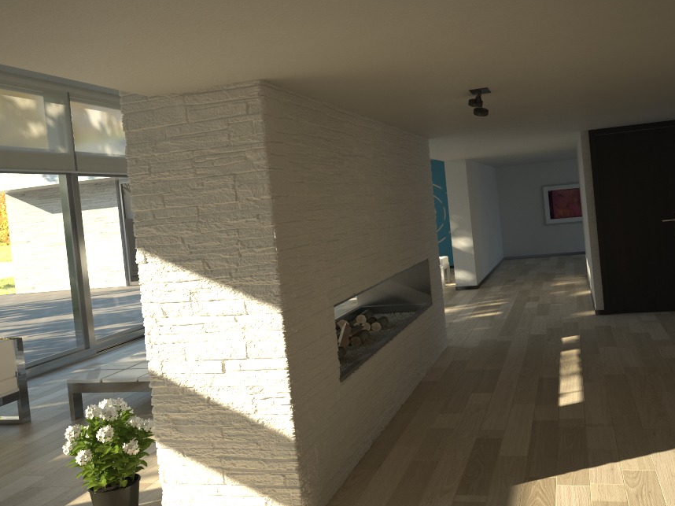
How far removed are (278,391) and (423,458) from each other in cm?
115

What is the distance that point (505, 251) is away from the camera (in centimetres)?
1466

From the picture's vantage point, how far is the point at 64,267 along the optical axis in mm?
7705

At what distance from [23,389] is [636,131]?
6.16 metres

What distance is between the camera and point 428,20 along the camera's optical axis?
2238 millimetres

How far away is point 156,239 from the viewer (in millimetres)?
3167

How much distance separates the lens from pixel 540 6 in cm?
219

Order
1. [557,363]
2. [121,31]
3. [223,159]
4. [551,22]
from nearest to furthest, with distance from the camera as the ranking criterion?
[121,31] < [551,22] < [223,159] < [557,363]

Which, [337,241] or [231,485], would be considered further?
[337,241]

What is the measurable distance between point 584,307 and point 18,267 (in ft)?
19.9

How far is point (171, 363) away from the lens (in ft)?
10.5

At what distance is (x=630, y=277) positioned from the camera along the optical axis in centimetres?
723

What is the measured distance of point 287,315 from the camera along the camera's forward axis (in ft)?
9.96

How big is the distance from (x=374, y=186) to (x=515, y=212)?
1060 cm

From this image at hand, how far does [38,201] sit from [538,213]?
10.1 metres

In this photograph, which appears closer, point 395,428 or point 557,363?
point 395,428

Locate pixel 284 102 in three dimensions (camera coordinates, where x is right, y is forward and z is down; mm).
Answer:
(-245, 3200, -693)

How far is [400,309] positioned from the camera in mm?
6143

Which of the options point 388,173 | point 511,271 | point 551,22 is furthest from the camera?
point 511,271

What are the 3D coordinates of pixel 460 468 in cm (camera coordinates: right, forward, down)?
(63, 358, 110)

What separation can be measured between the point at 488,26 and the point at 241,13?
0.90m

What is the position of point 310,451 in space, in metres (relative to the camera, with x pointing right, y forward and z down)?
(-0.12, 3.18, 0.89)

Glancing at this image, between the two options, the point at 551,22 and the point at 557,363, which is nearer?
the point at 551,22
